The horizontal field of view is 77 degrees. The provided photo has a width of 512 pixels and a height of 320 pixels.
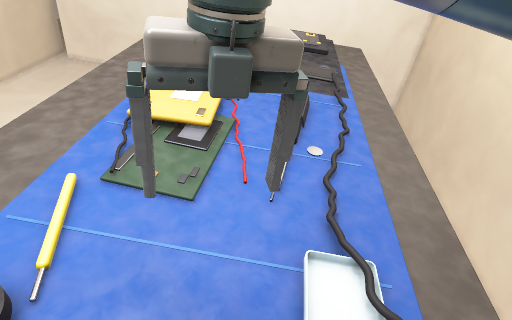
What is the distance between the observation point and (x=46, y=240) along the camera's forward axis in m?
0.511

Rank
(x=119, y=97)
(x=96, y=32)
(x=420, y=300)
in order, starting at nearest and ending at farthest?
1. (x=420, y=300)
2. (x=119, y=97)
3. (x=96, y=32)

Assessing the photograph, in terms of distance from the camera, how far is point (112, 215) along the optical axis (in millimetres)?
591

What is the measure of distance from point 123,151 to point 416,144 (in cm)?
221.7

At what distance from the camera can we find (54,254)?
1.677 ft

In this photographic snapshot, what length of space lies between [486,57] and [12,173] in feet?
7.006

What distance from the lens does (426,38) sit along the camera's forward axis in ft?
8.300

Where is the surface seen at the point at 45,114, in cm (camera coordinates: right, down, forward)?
(-55.3, -12.0, 84.7)

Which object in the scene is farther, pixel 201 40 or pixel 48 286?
pixel 48 286

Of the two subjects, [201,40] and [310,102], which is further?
[310,102]

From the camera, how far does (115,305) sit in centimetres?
45.8

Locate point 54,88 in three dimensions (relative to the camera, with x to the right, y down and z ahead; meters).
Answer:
(-1.575, -0.559, 2.520)

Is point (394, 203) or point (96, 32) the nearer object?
point (394, 203)

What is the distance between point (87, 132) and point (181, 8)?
2.232 metres

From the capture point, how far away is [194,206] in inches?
25.03

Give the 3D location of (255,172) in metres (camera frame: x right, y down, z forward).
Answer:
(-0.001, 0.029, 0.750)

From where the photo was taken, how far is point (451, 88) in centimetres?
204.0

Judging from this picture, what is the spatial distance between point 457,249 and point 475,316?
0.479 feet

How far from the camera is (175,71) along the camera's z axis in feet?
0.847

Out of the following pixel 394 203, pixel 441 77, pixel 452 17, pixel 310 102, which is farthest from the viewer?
pixel 441 77

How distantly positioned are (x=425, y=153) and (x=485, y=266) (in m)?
0.922

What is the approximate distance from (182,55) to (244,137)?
2.029ft

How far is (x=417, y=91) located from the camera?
2.524 meters
